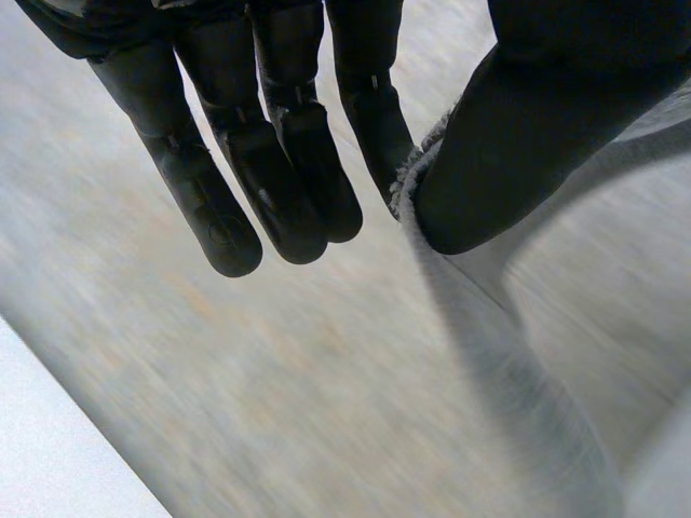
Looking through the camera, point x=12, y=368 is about 60 cm away.
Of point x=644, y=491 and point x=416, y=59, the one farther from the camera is point x=416, y=59.
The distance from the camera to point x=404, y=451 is 56 cm.
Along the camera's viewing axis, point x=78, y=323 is 65 cm out.
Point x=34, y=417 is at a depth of 56 cm.
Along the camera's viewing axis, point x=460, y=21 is 71 cm out.
